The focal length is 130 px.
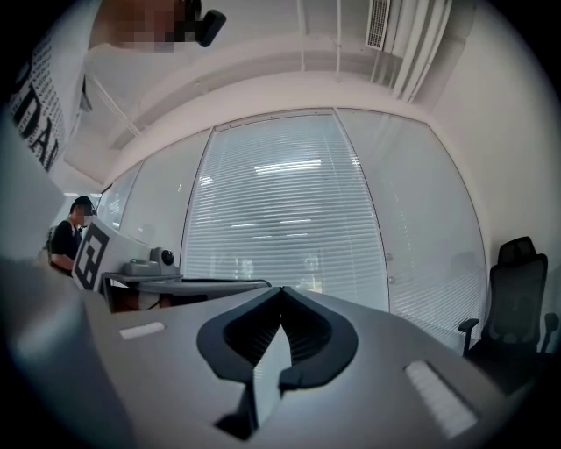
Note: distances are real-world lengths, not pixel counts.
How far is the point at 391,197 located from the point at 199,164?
1301 millimetres

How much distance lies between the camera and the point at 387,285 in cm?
49.5

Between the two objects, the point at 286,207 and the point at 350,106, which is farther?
the point at 350,106

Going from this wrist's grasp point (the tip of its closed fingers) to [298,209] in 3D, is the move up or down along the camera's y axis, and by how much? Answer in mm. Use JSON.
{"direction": "up", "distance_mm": 119}

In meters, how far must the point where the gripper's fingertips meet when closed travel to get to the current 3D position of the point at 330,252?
0.537

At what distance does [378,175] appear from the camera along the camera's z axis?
2.181ft

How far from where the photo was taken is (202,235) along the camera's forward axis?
2.265 ft

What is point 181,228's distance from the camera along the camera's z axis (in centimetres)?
72.6

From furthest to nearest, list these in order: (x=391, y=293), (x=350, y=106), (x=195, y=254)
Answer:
(x=350, y=106) → (x=195, y=254) → (x=391, y=293)

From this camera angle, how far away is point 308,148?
0.780 m

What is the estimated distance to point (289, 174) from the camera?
73.3 cm

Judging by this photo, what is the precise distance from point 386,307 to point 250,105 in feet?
5.576

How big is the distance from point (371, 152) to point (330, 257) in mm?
737

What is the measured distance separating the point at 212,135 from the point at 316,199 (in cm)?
105.9

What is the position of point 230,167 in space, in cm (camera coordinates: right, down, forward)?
(-33.5, -36.4, 81.0)

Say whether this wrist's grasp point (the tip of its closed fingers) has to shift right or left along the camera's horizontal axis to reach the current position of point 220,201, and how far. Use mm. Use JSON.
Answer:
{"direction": "left", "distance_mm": 355}

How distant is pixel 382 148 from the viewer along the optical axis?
71.8 cm

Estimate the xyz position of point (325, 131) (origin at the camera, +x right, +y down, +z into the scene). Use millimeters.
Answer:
(315, -652, 817)

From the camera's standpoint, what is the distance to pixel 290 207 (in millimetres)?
673

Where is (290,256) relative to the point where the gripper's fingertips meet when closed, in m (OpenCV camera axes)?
(0.048, 0.106, 0.493)

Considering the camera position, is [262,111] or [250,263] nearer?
[250,263]

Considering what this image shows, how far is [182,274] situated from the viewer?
638 millimetres

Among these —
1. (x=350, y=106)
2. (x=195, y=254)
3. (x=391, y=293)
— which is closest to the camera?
(x=391, y=293)

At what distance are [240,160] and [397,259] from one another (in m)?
1.076

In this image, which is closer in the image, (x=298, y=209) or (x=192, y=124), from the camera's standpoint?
(x=298, y=209)

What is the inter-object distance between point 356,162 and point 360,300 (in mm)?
754

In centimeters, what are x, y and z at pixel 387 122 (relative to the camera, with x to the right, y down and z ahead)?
(91.0, -85.6, 79.1)
